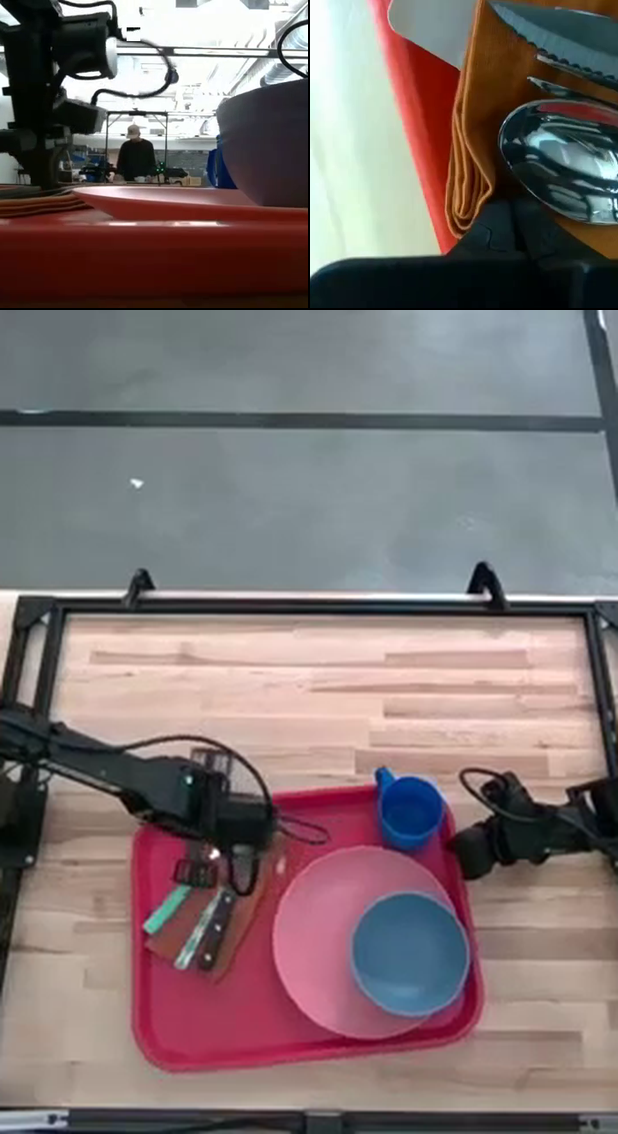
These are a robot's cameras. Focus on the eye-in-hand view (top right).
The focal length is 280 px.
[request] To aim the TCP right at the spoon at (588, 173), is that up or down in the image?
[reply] up
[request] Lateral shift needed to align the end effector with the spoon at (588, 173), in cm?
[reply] right 2.5
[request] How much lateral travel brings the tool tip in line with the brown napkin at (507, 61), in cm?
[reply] left 0.3
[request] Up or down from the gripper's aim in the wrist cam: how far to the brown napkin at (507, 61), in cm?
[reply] up 5.3
